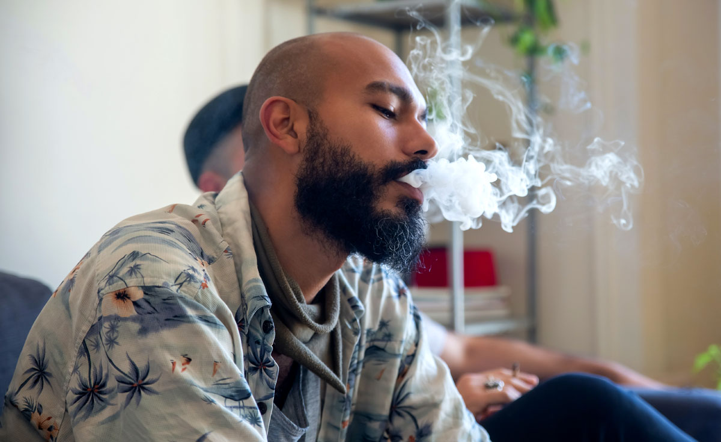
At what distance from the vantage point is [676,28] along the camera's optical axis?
7.09ft

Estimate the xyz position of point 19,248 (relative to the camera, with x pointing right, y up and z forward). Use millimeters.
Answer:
(-700, -56, 1423)

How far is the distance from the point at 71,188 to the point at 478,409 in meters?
0.98

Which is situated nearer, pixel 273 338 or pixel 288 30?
pixel 273 338

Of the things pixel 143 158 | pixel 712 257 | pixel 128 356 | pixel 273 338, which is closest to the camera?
pixel 128 356

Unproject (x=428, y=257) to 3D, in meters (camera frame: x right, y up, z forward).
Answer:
(0.21, -0.12, 2.20)

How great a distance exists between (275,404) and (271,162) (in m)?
0.35

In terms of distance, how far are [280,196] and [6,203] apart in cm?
73

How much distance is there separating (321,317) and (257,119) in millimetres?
316

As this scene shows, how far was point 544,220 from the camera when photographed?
8.07ft

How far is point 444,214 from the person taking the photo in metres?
1.24

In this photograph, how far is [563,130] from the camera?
7.73 ft

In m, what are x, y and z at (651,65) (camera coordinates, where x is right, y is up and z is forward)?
(0.92, 0.49, 2.19)

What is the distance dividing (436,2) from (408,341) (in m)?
1.33

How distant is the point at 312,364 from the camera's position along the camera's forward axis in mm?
932

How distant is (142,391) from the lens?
26.8 inches

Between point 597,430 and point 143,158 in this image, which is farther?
point 143,158

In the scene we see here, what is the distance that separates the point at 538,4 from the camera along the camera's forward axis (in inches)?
87.7

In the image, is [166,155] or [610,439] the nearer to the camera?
[610,439]

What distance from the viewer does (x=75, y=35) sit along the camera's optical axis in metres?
1.54

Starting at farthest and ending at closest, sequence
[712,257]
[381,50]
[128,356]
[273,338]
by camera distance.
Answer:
1. [712,257]
2. [381,50]
3. [273,338]
4. [128,356]

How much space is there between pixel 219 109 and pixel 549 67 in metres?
1.27

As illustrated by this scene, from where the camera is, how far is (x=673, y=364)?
2207mm
